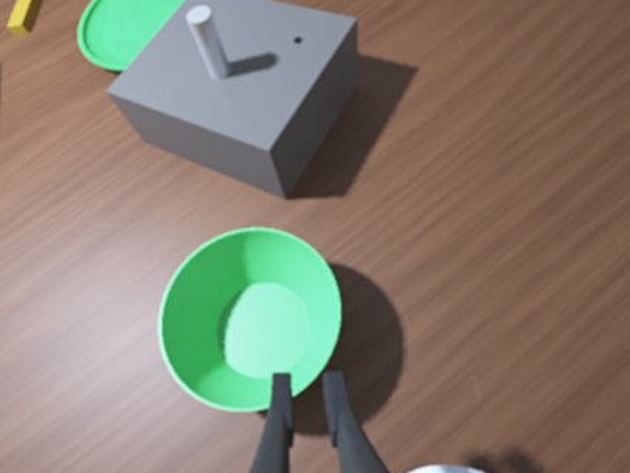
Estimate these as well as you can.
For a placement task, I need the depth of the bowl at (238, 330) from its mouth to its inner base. about 38 mm
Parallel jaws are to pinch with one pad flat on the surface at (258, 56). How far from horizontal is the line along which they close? about 90°
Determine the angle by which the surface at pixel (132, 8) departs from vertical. about 90°
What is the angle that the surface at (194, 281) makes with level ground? about 67°
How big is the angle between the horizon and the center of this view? about 63°
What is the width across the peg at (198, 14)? about 15 mm
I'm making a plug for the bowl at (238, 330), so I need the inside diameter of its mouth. about 96 mm
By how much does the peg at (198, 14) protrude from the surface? about 41 mm
